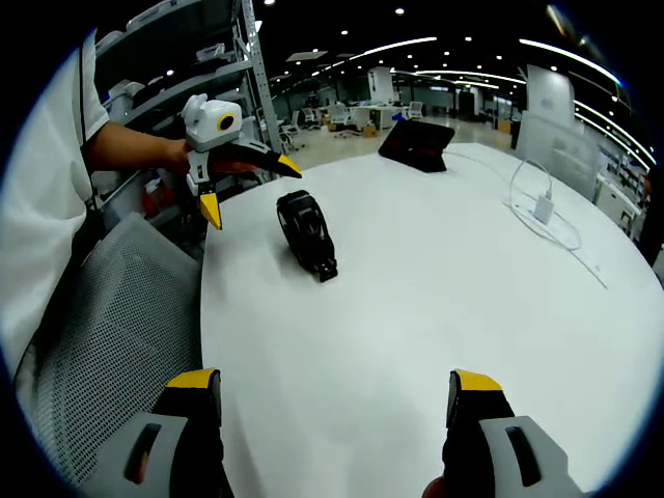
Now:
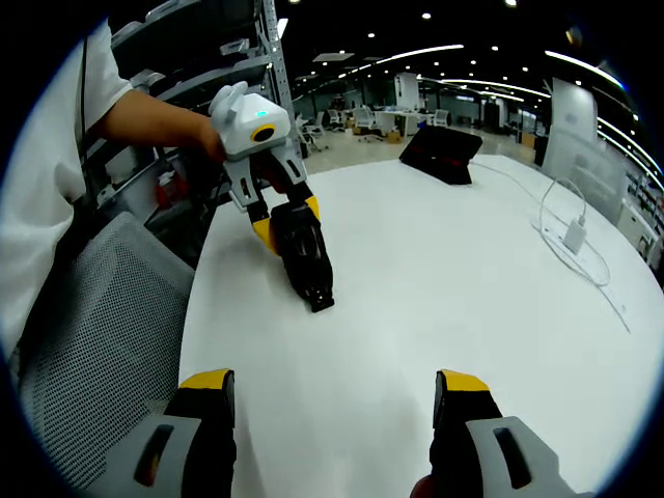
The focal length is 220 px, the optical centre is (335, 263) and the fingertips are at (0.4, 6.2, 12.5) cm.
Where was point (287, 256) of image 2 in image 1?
[295, 238]
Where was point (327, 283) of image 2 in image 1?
[330, 257]
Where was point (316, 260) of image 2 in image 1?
[321, 238]
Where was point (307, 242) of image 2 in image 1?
[311, 224]
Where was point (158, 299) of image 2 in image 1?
[170, 293]
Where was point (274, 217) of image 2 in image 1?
[281, 206]
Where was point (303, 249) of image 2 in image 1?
[311, 228]
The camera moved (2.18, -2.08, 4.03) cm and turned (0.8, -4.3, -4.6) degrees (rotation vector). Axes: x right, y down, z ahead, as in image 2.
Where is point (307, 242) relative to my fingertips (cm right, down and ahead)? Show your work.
In image 1: (311, 224)
Lens distortion: small
Corrected for the turn = (311, 224) rotated by (-0.8, 4.3, 4.6) degrees = (331, 226)
Shift in x = 331 - 307 = 24 px
Pixels from centre = 331 - 335 = -4 px
Depth = (focal length * move right - pixels from centre * move ahead) / shift = (220 * 2.18 - (-4) * 4.03) / 24 = (479.6 - (-16.12)) / 24 = 495.72 / 24 = 20.7 cm
Right of the camera = (x - centre x) * depth / focal length = (307 - 335) * 20.7 / 220 = -2.6 cm
Down from the camera = (y - centre y) * depth / focal length = (242 - 263) * 20.7 / 220 = -2.0 cm
Offset = (right, down, depth) - fingertips = (-2.6, -2.0, 20.7) - (0.4, 6.2, 12.5) = (-3.0, -8.2, 8.2) cm
Between the fingers? no
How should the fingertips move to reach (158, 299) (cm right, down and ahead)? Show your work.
In image 1: (170, 293)
Lens distortion: too large to triangulate
Depth ≈ 22.4 cm
Right of the camera ≈ -24.0 cm
Down from the camera ≈ 4.9 cm
Offset = (right, down, depth) - fingertips = (-24.0, 4.9, 22.4) - (0.4, 6.2, 12.5) = (-24.4, -1.3, 9.9) cm
Between the fingers? no
